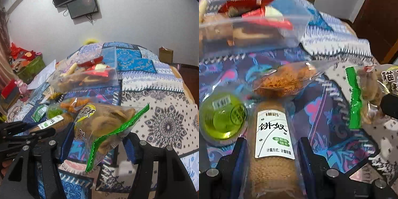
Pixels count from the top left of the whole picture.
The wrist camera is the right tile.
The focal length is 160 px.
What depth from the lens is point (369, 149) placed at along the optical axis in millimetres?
196

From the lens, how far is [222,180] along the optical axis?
2.71 inches

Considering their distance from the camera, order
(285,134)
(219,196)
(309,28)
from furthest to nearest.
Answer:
(309,28), (285,134), (219,196)

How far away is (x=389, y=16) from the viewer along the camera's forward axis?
153.3 cm

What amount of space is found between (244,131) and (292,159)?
7.9cm

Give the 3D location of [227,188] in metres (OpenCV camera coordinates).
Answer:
(-0.033, 0.043, 0.064)

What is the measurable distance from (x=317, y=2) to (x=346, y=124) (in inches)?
71.56

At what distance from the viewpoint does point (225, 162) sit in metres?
0.081

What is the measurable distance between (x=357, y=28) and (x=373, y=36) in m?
0.294

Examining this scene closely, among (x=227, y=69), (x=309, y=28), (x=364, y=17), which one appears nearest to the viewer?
(x=227, y=69)

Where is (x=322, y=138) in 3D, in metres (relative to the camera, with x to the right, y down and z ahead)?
(0.029, 0.045, 0.191)

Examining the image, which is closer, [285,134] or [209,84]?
[285,134]

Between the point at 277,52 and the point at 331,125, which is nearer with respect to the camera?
the point at 331,125

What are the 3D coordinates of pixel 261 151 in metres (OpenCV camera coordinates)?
(-0.023, 0.034, 0.099)

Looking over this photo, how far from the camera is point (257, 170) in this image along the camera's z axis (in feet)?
0.291

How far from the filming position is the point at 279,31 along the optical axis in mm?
253

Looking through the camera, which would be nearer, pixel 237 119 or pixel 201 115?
pixel 201 115

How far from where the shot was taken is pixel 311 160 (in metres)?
0.091

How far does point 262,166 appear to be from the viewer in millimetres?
90

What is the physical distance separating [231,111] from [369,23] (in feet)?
7.150

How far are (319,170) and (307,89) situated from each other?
0.158 metres

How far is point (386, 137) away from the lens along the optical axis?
8.56 inches

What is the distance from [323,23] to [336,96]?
11.06 inches
